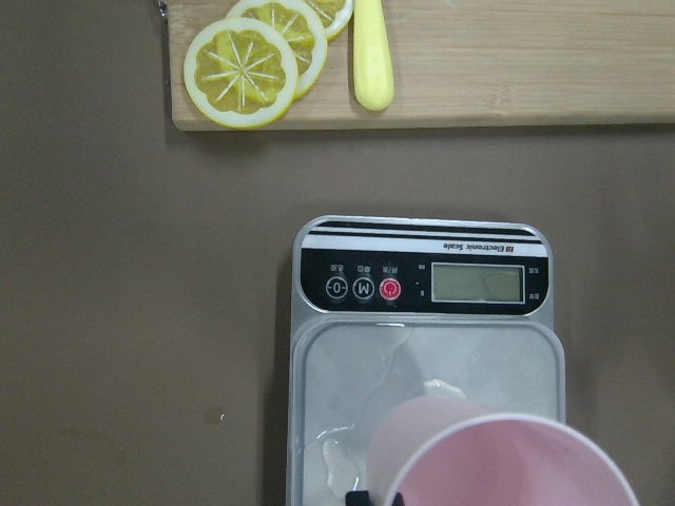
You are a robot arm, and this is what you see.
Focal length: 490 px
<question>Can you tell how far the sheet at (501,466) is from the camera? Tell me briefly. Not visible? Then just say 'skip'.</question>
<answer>skip</answer>
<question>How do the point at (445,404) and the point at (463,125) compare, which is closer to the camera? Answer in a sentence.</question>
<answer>Comparing the point at (445,404) with the point at (463,125), the nearer to the camera is the point at (445,404).</answer>
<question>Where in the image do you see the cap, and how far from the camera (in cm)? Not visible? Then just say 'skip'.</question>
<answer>skip</answer>
